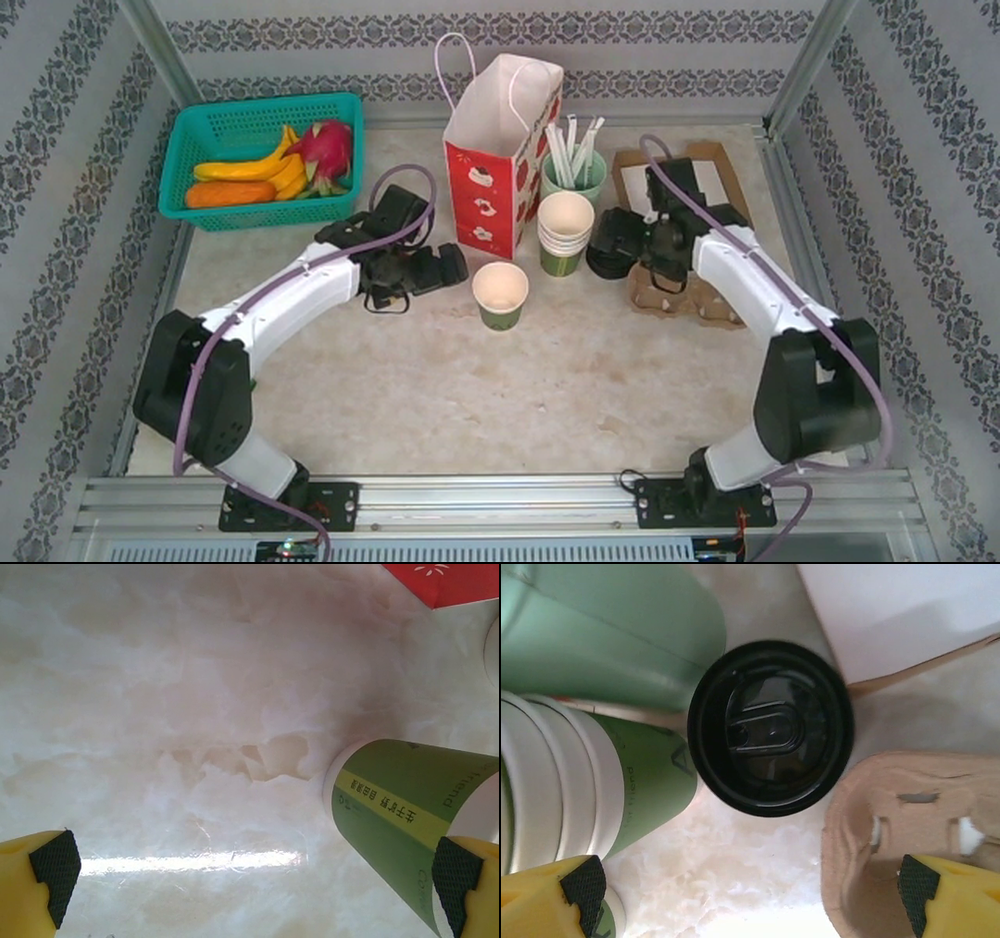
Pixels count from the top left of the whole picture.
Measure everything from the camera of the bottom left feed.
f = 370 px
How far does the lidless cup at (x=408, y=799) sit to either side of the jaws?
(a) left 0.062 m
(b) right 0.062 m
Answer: b
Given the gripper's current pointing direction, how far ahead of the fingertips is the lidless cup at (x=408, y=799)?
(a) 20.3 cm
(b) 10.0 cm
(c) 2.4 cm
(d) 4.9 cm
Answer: d
